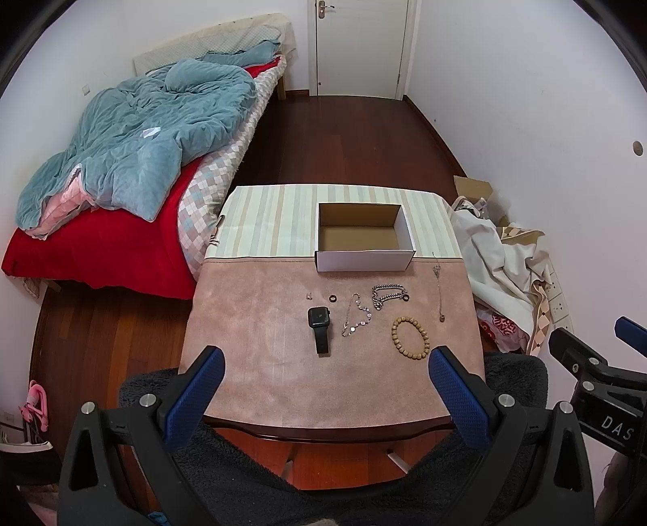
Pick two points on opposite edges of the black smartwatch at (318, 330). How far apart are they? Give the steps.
True span ~ 8.1 cm
Endpoints: (318, 307), (320, 356)
Apparent span = sqrt((320 - 318)**2 + (356 - 307)**2) = 49 px
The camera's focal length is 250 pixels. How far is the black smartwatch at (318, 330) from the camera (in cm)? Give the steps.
Distance = focal length * true span / apparent span = 250 * 8.1 / 49 = 41.3 cm
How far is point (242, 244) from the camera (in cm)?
52.1
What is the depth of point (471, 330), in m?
0.42
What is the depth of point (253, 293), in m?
0.46
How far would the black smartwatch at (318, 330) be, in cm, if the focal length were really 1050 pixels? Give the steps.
Distance = focal length * true span / apparent span = 1050 * 8.1 / 49 = 173.6 cm
